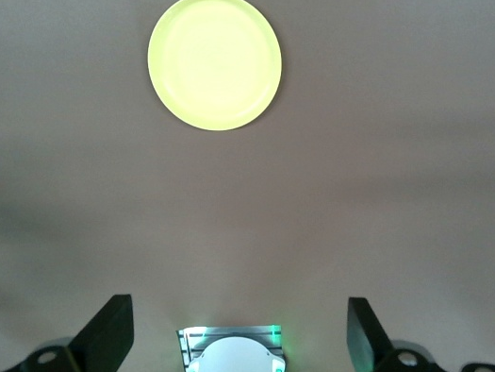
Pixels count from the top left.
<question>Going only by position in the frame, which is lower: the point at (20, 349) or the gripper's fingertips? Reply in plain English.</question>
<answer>The point at (20, 349) is lower in the frame.</answer>
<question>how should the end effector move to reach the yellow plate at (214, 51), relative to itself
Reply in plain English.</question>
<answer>6.1cm to the left, 18.9cm up and 37.3cm forward in the gripper frame.</answer>
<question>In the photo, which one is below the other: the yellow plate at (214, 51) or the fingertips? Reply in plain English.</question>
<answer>The fingertips appear below the yellow plate at (214, 51) in the photo.</answer>
